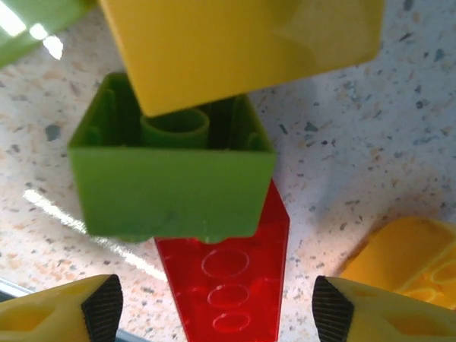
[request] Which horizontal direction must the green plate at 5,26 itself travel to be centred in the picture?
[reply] Right
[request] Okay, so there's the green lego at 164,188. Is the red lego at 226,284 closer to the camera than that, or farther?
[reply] Farther
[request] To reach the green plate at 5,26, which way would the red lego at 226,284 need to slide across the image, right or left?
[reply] Left
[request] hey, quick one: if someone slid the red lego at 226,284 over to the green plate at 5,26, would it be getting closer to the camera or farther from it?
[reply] Closer
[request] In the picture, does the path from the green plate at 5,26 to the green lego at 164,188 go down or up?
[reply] Down
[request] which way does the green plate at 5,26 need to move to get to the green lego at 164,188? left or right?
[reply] Right
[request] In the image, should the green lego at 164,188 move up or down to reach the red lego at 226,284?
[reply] Down
